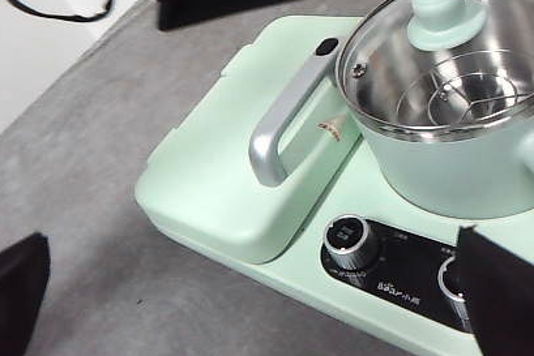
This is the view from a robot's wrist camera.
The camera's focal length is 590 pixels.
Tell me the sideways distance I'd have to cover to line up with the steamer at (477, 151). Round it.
It's 13 centimeters right.

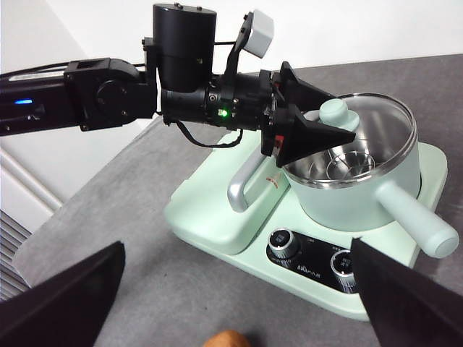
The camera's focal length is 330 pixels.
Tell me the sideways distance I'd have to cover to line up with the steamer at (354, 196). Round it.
It's 12 centimeters right.

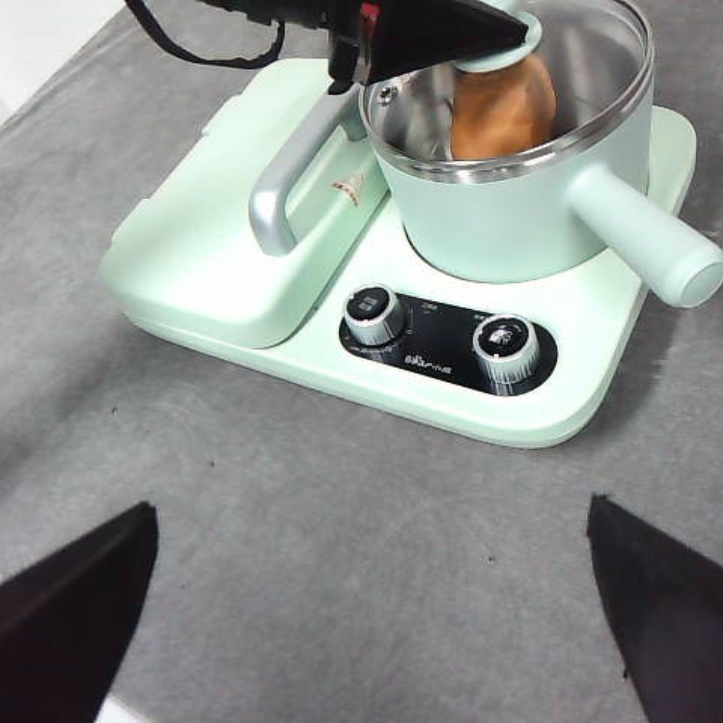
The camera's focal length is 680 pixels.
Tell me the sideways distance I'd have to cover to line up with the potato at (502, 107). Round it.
It's 7 centimeters right.

